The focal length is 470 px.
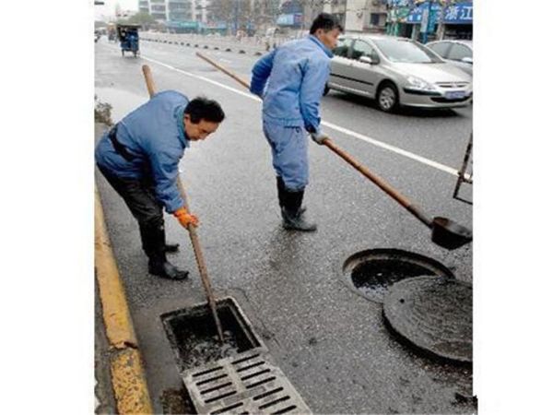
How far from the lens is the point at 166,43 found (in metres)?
41.1

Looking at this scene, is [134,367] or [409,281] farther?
[409,281]

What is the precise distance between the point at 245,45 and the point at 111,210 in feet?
111

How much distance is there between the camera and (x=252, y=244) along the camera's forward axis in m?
3.83

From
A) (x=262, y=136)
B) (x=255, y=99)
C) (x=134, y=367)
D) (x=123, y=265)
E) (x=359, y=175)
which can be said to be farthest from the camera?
(x=255, y=99)

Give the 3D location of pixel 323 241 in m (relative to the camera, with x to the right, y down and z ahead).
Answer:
(0.39, 0.28, 3.93)

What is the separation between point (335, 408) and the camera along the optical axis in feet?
7.42

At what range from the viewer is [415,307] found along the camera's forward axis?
9.83 ft

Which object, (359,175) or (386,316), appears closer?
(386,316)

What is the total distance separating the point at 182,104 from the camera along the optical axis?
2.88 m

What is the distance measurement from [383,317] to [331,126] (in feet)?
17.9

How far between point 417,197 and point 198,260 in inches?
113

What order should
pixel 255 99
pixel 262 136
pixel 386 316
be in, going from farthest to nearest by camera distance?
pixel 255 99 → pixel 262 136 → pixel 386 316

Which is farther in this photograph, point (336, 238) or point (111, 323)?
point (336, 238)

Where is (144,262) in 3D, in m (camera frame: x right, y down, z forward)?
(-0.99, 0.41, 3.49)

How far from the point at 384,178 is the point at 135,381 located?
3969mm

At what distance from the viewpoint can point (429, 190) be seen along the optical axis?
201 inches

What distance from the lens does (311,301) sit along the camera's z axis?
10.2 feet

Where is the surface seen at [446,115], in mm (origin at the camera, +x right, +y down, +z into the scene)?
(3362, -1813, 9227)

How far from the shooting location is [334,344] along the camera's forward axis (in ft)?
8.84

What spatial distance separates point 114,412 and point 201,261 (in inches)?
40.2

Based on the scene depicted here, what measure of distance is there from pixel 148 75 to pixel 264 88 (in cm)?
102

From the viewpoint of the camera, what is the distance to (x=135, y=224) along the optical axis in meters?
4.07
